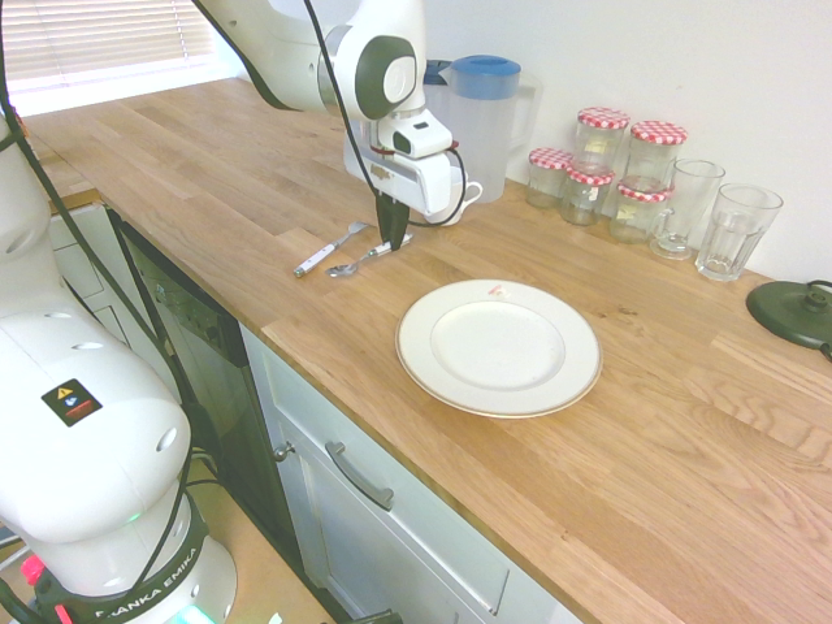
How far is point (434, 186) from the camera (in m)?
0.655
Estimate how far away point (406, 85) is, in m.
0.572
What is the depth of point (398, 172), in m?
0.692
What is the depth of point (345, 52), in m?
0.524
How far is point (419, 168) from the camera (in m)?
0.641
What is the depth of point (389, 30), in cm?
54.9
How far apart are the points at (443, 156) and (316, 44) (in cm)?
20.2
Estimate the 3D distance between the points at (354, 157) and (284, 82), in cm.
20.1
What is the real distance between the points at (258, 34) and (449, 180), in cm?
27.4
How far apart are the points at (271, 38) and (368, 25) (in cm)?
10.4
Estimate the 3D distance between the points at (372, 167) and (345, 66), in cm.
20.8
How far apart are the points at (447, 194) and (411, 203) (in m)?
0.052
